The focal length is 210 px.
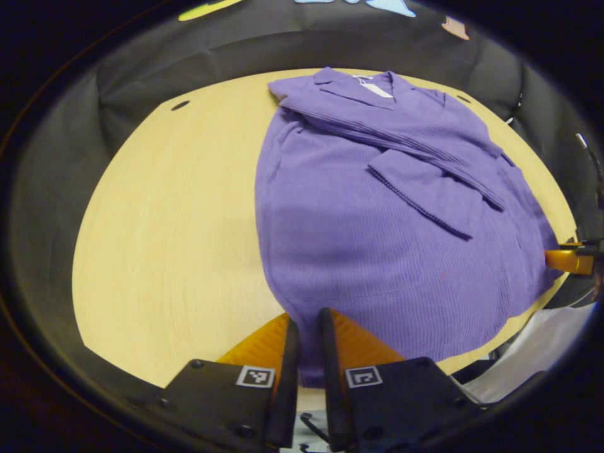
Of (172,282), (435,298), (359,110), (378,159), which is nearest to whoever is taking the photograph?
(435,298)

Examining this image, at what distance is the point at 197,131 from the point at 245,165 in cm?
18.2

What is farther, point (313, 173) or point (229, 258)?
point (313, 173)

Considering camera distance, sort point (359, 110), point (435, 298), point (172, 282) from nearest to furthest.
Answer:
point (435, 298) → point (172, 282) → point (359, 110)

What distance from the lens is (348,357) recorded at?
0.079 m

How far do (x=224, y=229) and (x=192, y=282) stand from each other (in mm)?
69

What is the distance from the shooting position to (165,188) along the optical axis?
0.235 m

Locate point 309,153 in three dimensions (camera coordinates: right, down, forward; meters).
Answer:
(0.008, -0.099, 0.227)

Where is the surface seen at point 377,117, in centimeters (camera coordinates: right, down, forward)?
(11.0, -18.5, 24.5)

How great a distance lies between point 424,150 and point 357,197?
0.372ft

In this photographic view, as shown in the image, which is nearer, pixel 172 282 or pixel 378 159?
pixel 172 282

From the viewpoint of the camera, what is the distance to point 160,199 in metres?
0.226

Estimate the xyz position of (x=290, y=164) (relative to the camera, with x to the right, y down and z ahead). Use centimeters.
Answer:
(-1.4, -8.2, 22.3)

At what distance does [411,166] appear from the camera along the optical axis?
0.196 metres

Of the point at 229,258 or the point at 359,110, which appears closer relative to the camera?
the point at 229,258

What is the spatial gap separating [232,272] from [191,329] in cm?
7.9

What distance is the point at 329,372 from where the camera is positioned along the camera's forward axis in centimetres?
6.9

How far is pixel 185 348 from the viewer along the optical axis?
0.135 metres

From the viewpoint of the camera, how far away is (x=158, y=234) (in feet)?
0.651

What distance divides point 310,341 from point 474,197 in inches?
9.61

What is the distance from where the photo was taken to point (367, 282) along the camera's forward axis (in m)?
0.151

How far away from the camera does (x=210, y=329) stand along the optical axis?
0.478 feet

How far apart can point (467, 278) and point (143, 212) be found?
0.395 metres
